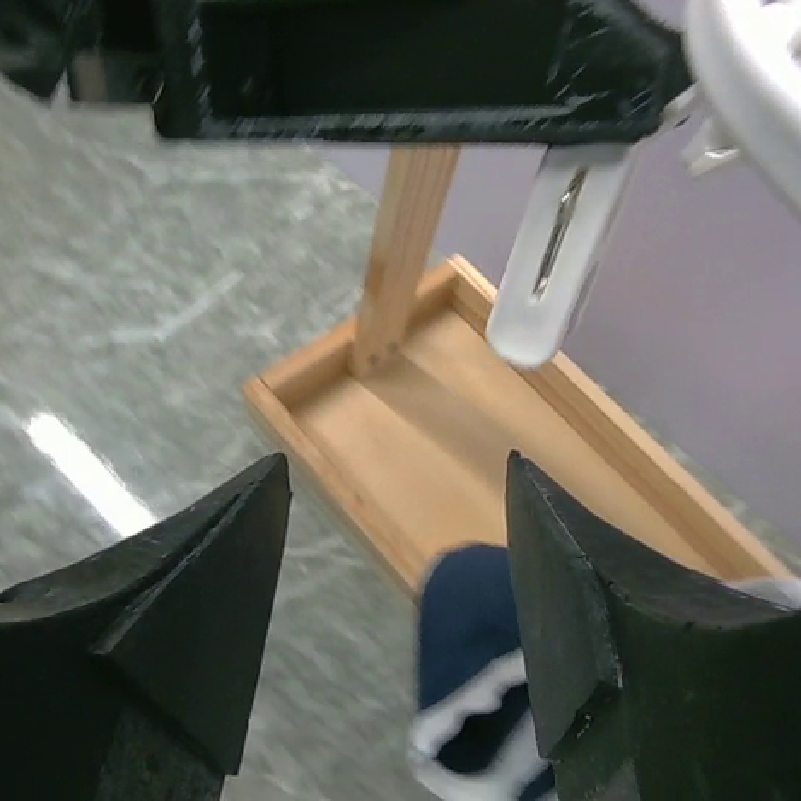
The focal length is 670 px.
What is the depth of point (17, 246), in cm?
59.1
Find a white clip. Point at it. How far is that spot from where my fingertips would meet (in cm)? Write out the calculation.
Where the fingertips would meet: at (394, 471), depth ≈ 14.9 cm
White clip: at (581, 181), depth ≈ 11.7 cm
Ahead = object depth - fingertip depth = 11.7 - 14.9 = -3.2 cm
Right of the fingertips ≈ 3.4 cm
Down from the fingertips ≈ -5.5 cm
Distance = √(ahead² + right² + down²) = √((-3.2)² + 3.4² + (-5.5)²) = 7.2 cm
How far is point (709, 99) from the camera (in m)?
0.099
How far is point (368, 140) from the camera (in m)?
0.122
